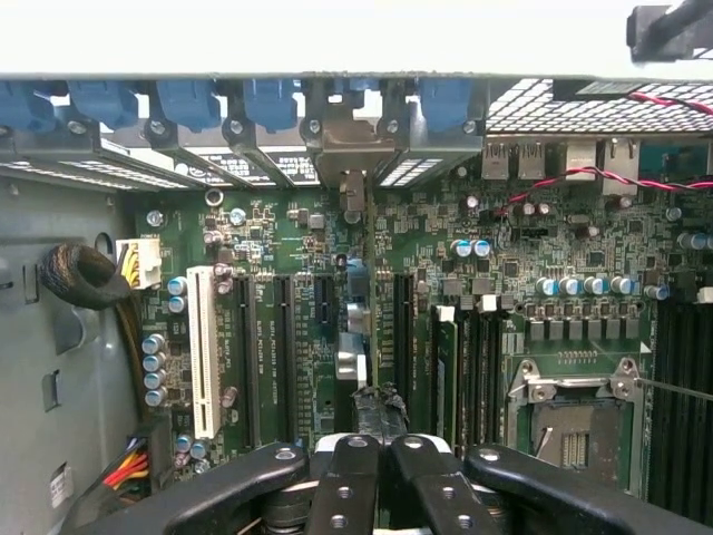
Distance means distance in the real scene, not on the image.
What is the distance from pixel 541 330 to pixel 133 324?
0.691ft

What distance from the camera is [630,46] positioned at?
0.249ft

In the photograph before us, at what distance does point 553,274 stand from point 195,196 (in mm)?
190

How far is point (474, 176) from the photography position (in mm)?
221

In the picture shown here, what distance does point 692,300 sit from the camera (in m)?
0.223

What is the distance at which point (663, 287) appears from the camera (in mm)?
230

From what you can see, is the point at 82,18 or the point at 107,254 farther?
the point at 107,254

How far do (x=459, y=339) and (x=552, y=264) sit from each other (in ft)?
0.209

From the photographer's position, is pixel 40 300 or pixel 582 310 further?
pixel 582 310

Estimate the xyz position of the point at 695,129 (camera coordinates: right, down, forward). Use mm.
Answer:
(151, -63, 192)

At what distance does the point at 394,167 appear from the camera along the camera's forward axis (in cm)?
14.6

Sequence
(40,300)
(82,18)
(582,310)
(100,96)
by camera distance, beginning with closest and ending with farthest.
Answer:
(82,18)
(100,96)
(40,300)
(582,310)

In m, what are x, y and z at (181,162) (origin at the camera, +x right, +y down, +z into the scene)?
(-0.054, -0.034, 0.134)

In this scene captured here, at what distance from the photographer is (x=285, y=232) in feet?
0.738

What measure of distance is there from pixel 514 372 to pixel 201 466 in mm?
175

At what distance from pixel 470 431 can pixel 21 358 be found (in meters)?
0.205

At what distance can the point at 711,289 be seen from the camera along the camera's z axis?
21.9cm

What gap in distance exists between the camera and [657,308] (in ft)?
0.773

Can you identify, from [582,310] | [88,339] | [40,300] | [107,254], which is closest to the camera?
[40,300]

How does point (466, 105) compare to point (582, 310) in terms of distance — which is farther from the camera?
point (582, 310)

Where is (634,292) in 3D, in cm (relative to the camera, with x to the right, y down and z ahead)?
(15.0, 1.1, 23.4)

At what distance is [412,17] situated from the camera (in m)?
0.074

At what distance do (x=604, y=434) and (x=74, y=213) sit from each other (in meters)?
0.286
